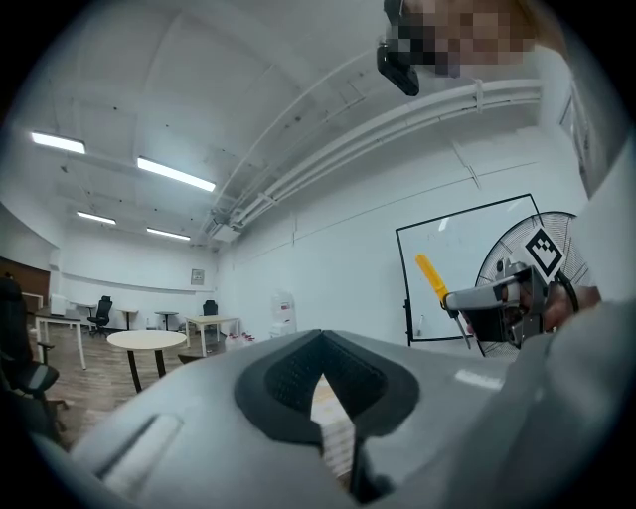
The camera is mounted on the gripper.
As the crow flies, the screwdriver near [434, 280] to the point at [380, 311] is 142.5 centimetres.
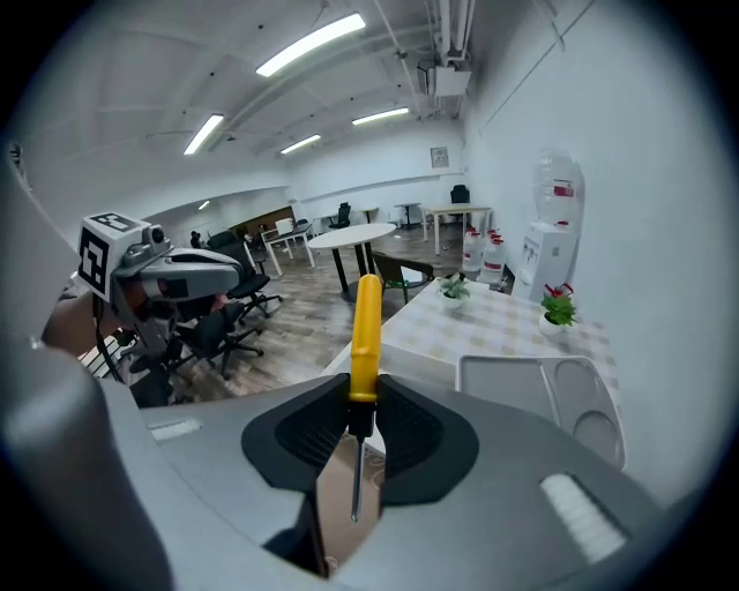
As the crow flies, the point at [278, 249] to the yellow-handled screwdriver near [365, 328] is 623.8 centimetres.
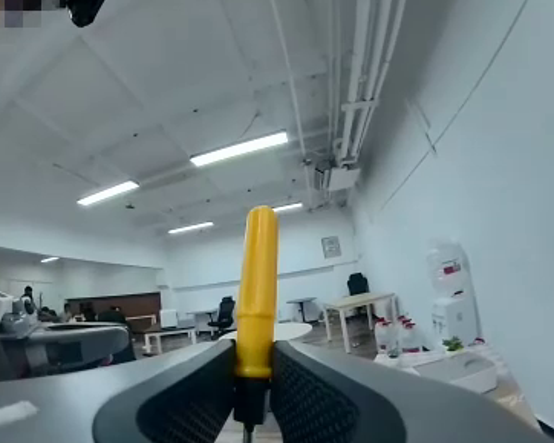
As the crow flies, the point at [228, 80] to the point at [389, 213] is 282.6 centimetres.
